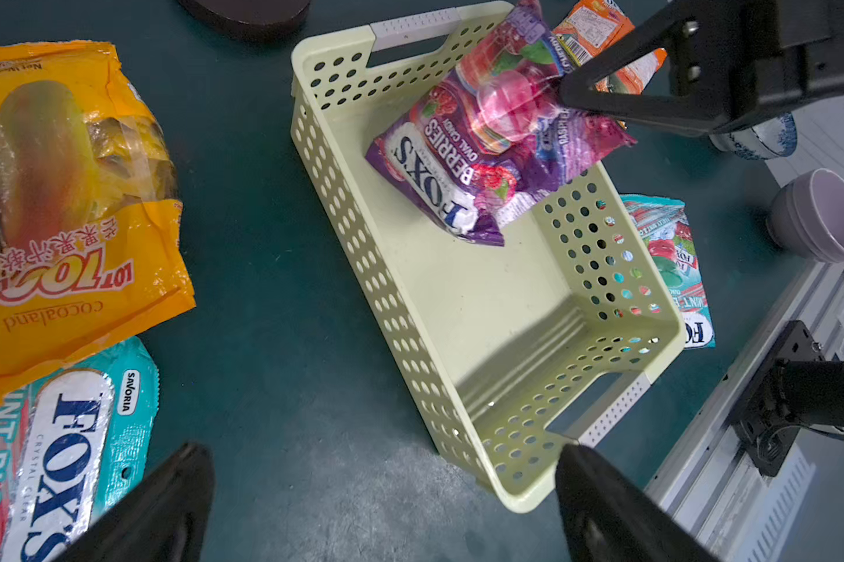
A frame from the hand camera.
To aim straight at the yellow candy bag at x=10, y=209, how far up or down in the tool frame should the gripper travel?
up: 0.6 inches
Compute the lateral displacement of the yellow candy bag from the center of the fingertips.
left: 7.4 inches
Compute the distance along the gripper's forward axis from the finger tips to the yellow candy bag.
4.7 inches
